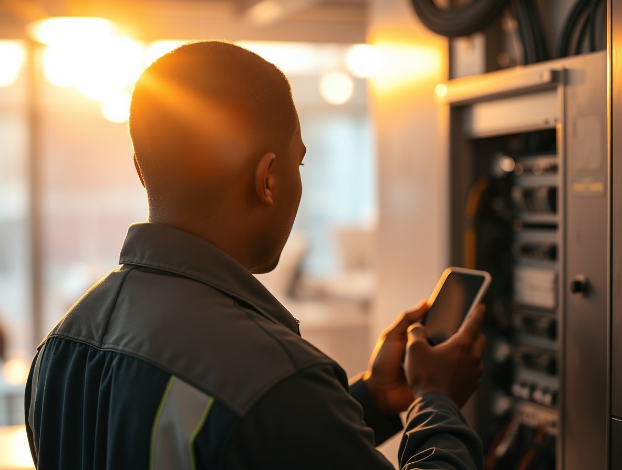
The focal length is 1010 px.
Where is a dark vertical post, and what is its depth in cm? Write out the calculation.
Location: (34, 191)
Opposite edges: (34, 42), (37, 342)
Size in pixels = √((37 − 34)² + (342 − 42)²) = 300 px
Physical size ≈ 136.1 cm
Distance = focal length × physical size ÷ size in pixels = 1010 × 136.1 ÷ 300 = 458.2 cm
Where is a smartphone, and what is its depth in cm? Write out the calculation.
Location: (453, 301)
Opposite edges: (428, 340), (475, 269)
Size in pixels = √((475 − 428)² + (340 − 269)²) = 85 px
Physical size ≈ 13.8 cm
Distance = focal length × physical size ÷ size in pixels = 1010 × 13.8 ÷ 85 = 164.0 cm
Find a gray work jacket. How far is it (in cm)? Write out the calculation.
Location: (209, 378)
Opposite edges: (44, 341), (479, 443)
Size in pixels = √((479 − 44)² + (443 − 341)²) = 447 px
Physical size ≈ 50.6 cm
Distance = focal length × physical size ÷ size in pixels = 1010 × 50.6 ÷ 447 = 114.3 cm
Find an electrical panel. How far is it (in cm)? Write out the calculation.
Location: (536, 256)
Opposite edges: (527, 67), (548, 467)
Size in pixels = √((548 − 527)² + (467 − 67)²) = 401 px
Physical size ≈ 73.3 cm
Distance = focal length × physical size ÷ size in pixels = 1010 × 73.3 ÷ 401 = 184.6 cm
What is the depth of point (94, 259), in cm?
503.7
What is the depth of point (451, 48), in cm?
203.5
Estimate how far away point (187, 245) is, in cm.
120.0
